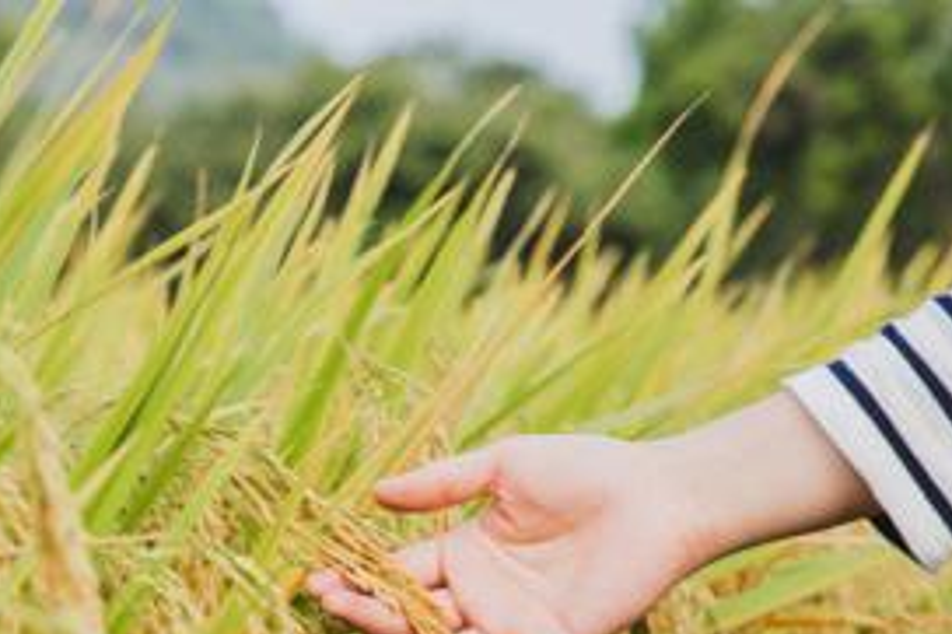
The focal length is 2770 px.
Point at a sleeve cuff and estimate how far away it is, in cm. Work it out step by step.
Position in the image: (876, 467)
Opposite edges: (806, 373), (943, 562)
Size in the image = sqrt((943 - 806)^2 + (562 - 373)^2) = 233 px
True size: about 10.3 cm
Distance from the camera = focal length * true size / size in the image = 2770 * 10.3 / 233 = 122.5 cm
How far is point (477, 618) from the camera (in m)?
1.18
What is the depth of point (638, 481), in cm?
120.2
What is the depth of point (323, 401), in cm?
119.4
